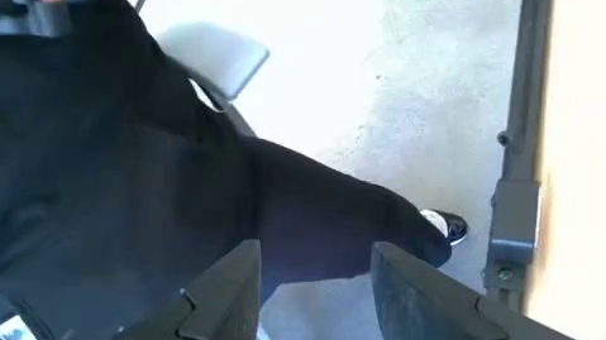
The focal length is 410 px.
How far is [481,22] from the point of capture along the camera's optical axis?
139.9 centimetres

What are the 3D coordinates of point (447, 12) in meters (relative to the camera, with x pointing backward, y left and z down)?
(-1.463, -0.495, -0.543)

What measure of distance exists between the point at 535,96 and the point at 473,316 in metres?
0.332

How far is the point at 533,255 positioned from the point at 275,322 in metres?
1.027

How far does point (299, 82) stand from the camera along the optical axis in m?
1.545

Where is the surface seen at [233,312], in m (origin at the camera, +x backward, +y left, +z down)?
(-0.071, 0.012, 0.025)

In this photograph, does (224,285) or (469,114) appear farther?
(469,114)

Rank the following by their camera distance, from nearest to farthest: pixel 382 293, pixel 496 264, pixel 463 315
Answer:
1. pixel 463 315
2. pixel 382 293
3. pixel 496 264

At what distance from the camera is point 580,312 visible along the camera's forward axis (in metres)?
0.276

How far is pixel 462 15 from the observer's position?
1.434 meters

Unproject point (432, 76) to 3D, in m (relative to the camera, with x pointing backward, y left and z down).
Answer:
(-1.372, -0.418, -0.302)

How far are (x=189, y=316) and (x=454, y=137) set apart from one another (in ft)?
4.228

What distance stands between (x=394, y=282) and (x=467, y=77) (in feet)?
4.492

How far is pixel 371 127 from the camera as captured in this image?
136.7 cm

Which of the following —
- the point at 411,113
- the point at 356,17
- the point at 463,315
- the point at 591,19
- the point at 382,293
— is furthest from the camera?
the point at 356,17

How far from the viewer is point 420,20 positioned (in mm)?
1482

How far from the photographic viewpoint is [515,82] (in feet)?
1.167

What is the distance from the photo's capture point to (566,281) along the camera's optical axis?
0.940 ft

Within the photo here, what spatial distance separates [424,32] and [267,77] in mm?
587

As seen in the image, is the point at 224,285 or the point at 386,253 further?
the point at 386,253

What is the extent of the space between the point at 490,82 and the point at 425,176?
35.8cm

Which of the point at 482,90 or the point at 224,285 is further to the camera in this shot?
the point at 482,90

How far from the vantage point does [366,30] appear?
154.4 centimetres
